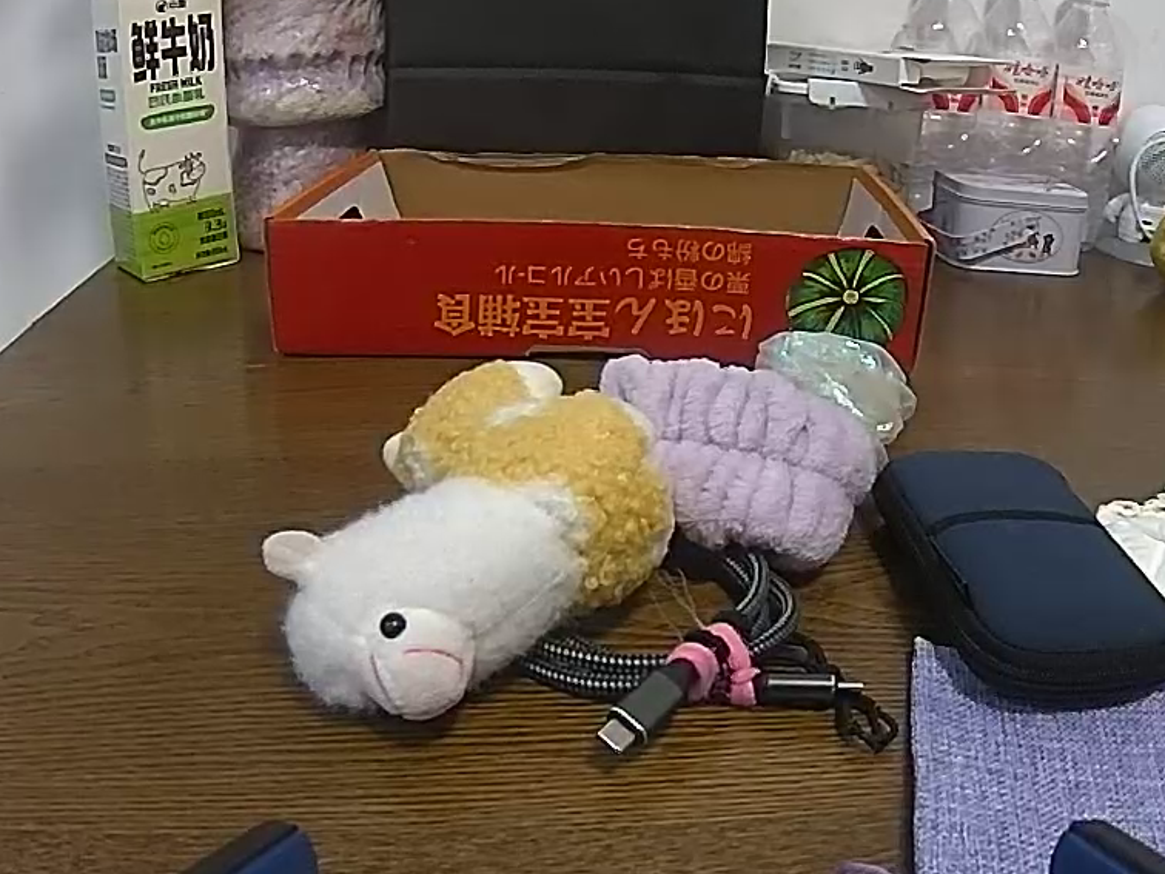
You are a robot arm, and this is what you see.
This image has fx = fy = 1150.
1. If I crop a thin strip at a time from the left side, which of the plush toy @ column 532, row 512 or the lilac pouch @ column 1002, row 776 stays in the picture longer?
The lilac pouch.
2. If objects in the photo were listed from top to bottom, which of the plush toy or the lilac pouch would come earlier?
The plush toy.
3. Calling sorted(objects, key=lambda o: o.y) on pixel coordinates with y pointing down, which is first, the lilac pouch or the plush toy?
The plush toy.
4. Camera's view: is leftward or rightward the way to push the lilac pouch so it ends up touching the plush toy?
Leftward.
